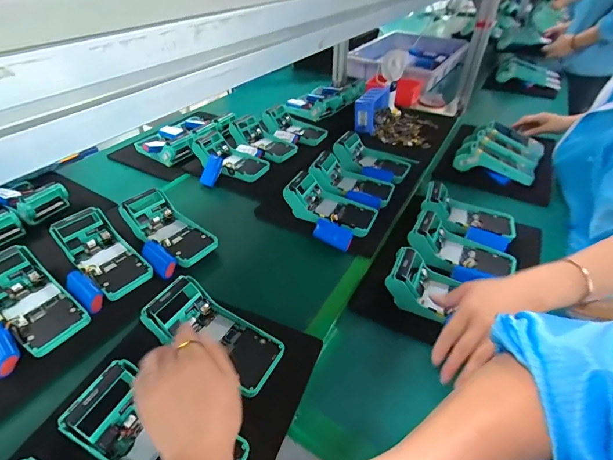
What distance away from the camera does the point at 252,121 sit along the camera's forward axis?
0.865 metres

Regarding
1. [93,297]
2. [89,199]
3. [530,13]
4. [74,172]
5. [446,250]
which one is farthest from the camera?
[530,13]

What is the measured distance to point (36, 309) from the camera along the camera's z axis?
1.525 feet

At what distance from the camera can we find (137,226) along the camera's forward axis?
1.872 feet

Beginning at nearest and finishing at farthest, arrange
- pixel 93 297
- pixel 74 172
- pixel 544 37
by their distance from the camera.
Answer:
pixel 93 297
pixel 74 172
pixel 544 37

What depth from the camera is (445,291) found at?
20.63 inches

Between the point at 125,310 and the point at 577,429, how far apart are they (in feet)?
1.696

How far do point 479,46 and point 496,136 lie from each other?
27.7cm

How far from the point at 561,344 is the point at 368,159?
24.17 inches

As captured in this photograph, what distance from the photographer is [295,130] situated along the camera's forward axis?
0.880 metres

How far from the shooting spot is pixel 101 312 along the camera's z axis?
0.470m

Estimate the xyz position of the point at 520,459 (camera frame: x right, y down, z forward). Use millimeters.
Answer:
(154, 165, 239)

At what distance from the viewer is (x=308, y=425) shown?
1.281 feet

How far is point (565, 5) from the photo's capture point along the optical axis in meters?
2.014

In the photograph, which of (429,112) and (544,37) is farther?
(544,37)

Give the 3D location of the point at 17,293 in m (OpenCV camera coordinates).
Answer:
(-0.413, 0.090, 0.473)

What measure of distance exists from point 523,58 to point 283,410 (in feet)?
5.541

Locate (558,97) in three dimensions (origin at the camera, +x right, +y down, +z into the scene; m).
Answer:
(1.001, -0.527, 1.318)

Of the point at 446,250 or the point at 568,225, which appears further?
the point at 568,225

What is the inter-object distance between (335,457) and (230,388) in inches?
5.96

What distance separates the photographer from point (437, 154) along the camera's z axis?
0.858 meters

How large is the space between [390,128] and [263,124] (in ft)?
1.178

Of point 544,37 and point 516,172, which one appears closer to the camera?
point 516,172
